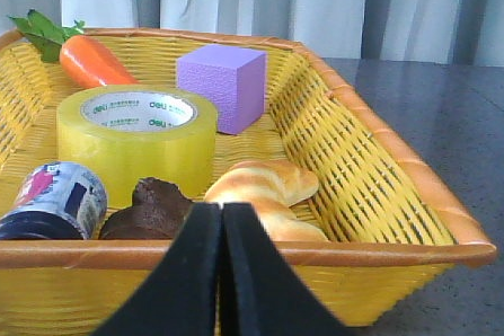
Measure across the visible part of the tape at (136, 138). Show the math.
Actual size ~ 10.4 cm
Edge pixels: (58, 149), (215, 143)
Size in the image = sqrt((215 - 58)**2 + (149 - 143)**2) = 157 px
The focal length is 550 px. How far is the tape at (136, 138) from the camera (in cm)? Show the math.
Depth = focal length * actual size / size in the image = 550 * 10.4 / 157 = 36.4 cm
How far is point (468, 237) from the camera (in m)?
0.231
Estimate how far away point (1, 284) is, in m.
0.203
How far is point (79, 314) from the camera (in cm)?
22.0
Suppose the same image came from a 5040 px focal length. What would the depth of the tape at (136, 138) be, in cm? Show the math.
Depth = focal length * actual size / size in the image = 5040 * 10.4 / 157 = 333.9 cm
